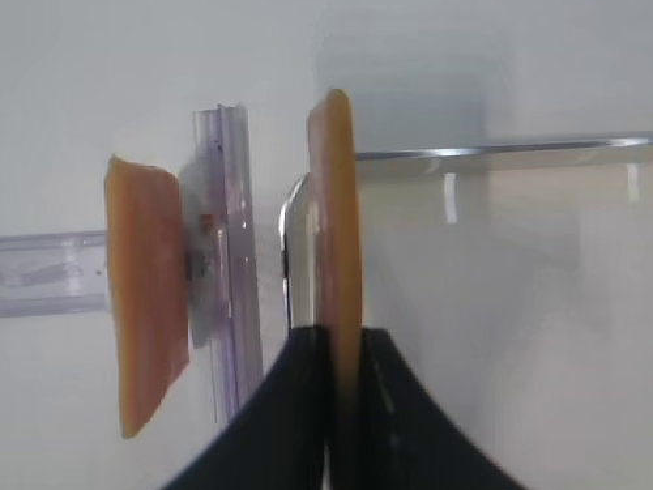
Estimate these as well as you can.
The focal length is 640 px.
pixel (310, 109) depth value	10.9 inches
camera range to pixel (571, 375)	11.8 inches
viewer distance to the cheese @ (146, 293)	8.2 inches
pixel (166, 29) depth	10.6 inches
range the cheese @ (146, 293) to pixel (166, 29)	4.9 inches
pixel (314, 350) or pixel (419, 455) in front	pixel (419, 455)
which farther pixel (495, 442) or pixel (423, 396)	pixel (495, 442)
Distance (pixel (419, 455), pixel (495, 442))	9.6 inches
